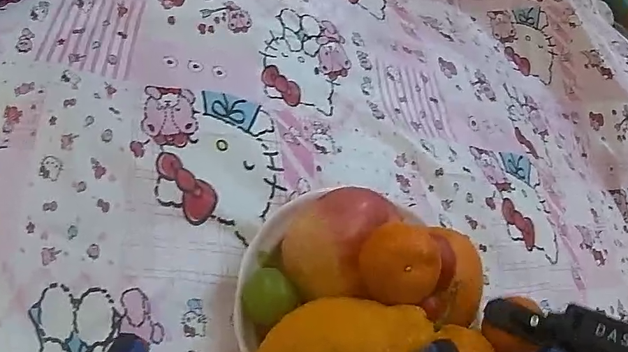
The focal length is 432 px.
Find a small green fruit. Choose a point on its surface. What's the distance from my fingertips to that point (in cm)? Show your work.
Where the fingertips would meet: pixel (283, 341), depth ≈ 13.1 cm
Small green fruit: pixel (271, 291), depth ≈ 24.4 cm
Ahead = object depth - fingertip depth = 24.4 - 13.1 = 11.3 cm
Right of the fingertips ≈ -0.7 cm
Down from the fingertips ≈ 0.1 cm
Straight-line distance = sqrt(ahead^2 + right^2 + down^2) = sqrt(11.3^2 + (-0.7)^2 + 0.1^2) = 11.3 cm
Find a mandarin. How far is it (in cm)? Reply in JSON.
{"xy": [399, 263], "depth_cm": 21.3}
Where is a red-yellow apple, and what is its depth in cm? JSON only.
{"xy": [325, 237], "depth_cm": 24.5}
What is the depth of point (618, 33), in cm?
67.5
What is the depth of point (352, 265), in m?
0.236
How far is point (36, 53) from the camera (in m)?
0.286
